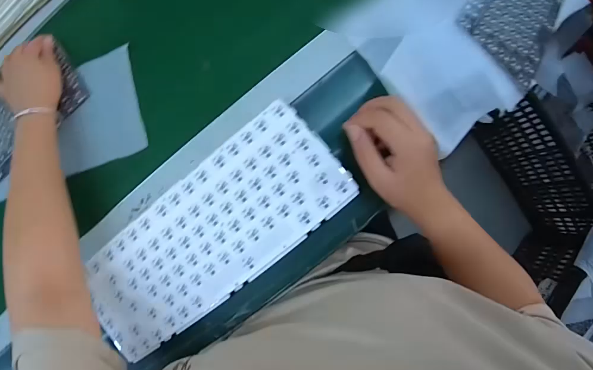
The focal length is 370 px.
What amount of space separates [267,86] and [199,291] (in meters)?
0.231

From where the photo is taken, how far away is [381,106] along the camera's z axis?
1.115 ft

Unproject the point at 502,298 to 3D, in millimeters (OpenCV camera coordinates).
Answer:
(252, 127, 367)

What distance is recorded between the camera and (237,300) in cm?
37.4

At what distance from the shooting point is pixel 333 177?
0.364 metres

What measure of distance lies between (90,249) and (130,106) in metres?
0.173

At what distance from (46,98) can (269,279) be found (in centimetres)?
34.2

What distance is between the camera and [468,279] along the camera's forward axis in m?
0.363

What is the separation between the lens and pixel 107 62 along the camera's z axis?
38.6 centimetres

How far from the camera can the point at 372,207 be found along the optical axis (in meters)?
0.383

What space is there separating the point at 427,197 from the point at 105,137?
13.89 inches

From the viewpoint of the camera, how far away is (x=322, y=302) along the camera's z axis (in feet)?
1.024

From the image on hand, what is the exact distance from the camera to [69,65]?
0.391 m

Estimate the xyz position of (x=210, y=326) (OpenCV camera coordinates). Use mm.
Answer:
(-90, 157, 373)

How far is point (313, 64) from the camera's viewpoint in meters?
0.395

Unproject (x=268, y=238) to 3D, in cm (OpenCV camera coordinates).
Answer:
(-2.7, 5.3, 36.0)
